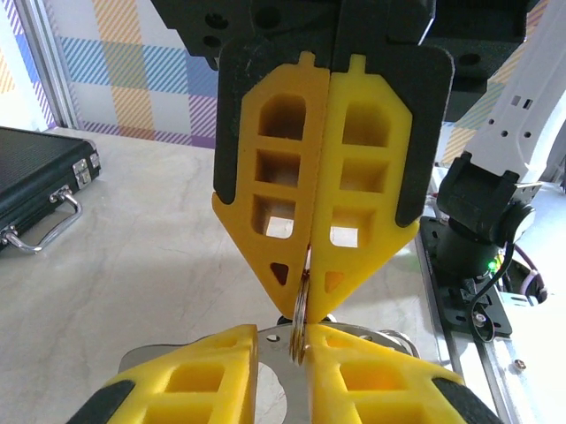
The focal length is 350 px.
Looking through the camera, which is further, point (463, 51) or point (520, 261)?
point (520, 261)

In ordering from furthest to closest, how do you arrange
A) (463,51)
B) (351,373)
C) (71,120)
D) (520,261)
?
(71,120) > (520,261) > (463,51) > (351,373)

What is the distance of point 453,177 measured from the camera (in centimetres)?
36.9

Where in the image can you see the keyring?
(301, 322)

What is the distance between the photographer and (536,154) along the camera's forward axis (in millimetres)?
320

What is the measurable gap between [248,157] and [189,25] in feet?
0.149

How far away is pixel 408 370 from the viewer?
0.219ft

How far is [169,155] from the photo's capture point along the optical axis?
0.647 metres

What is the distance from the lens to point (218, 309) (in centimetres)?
36.9

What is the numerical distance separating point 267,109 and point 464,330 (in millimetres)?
375

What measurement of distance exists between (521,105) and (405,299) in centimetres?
22.8

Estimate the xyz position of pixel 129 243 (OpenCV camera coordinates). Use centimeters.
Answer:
(-19.0, 3.9, 44.3)

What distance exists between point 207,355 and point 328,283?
33 mm

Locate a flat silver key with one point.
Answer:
[265, 375]

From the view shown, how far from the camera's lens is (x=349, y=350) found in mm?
75

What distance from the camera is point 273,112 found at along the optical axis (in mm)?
82

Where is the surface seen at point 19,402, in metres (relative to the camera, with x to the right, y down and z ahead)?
(-0.210, 0.154, 0.280)

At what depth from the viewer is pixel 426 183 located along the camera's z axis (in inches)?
3.07

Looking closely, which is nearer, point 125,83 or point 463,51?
point 463,51
